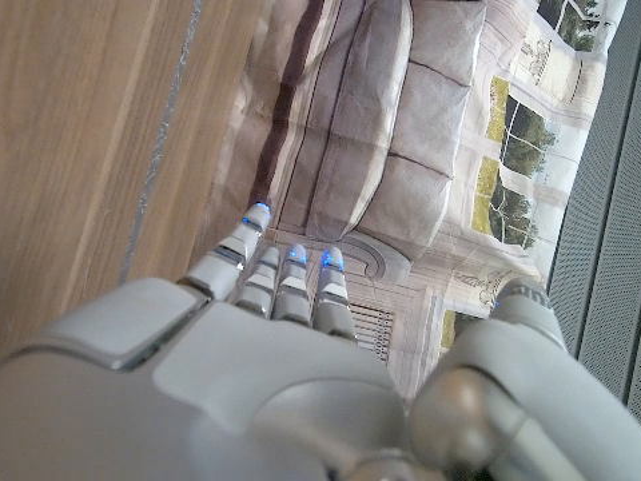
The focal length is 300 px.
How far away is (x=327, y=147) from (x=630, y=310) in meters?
1.381

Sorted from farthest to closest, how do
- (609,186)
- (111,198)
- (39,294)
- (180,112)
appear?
(609,186), (180,112), (111,198), (39,294)

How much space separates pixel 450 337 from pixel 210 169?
1.960 feet

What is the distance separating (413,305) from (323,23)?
0.574 meters

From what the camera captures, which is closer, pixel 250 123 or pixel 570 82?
pixel 250 123

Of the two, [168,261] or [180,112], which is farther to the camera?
[168,261]

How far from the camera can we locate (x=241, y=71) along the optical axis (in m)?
0.571

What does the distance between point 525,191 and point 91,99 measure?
2.712ft

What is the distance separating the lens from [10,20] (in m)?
0.148

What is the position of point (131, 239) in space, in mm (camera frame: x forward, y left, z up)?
(323, 203, 0)

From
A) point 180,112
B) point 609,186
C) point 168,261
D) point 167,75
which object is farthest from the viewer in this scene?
point 609,186

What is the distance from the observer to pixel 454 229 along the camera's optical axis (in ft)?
1.952

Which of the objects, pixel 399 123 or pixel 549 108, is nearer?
pixel 399 123

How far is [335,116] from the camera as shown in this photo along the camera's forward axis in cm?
58.3

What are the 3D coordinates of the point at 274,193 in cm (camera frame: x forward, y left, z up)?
(56.3, 8.6, 8.1)

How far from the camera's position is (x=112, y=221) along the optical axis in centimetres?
28.0

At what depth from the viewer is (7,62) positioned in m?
0.151

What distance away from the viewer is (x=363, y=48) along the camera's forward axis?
608 millimetres

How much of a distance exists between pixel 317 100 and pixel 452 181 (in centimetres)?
30.3

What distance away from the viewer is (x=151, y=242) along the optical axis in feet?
1.234

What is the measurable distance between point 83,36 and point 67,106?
41mm

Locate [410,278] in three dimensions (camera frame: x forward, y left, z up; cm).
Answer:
(65.5, -19.9, -7.8)

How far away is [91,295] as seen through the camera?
0.275 m
